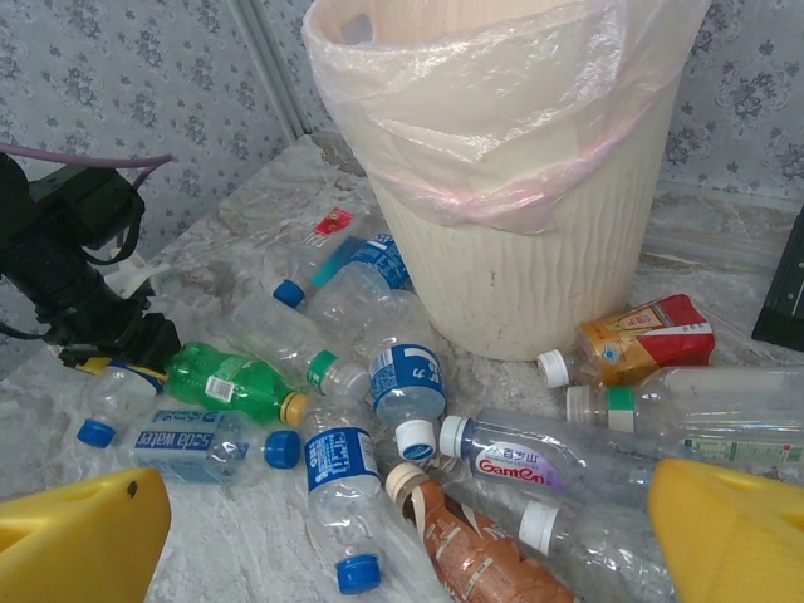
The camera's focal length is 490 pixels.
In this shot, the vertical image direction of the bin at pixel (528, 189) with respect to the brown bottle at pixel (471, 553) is up.
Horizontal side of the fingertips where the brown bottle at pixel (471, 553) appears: right
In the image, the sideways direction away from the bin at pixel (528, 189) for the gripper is left.
